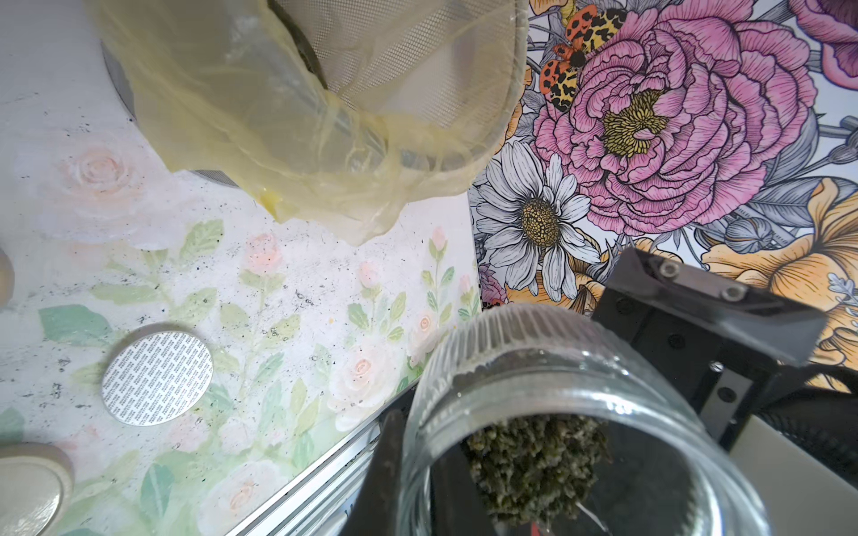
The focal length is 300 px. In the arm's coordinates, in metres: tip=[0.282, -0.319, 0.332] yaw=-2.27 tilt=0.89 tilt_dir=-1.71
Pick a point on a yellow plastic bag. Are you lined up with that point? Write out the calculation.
Yellow plastic bag: at (335, 155)
Where the gripper would land if lowered straight down: (200, 301)
Gap right in the image ~ -0.004 m
Gap up in the image ~ 0.088 m
Image right, in the arm's axes = (cos(yaw), sin(yaw)) = (cos(-2.27), sin(-2.27)) = (-0.644, -0.765)
Image up, in the arm's axes = (-sin(yaw), cos(yaw)) = (0.765, -0.644)
Move = gap right * image right + gap up * image up = -0.004 * (-0.644, -0.765) + 0.088 * (0.765, -0.644) = (0.070, -0.054) m
Goal = tip + move = (0.282, -0.319) + (0.070, -0.054) = (0.352, -0.373) m
Length of the move = sqrt(0.070**2 + (-0.054)**2) = 0.088 m
Lined up (within 0.02 m)? 0.088 >= 0.02, so no
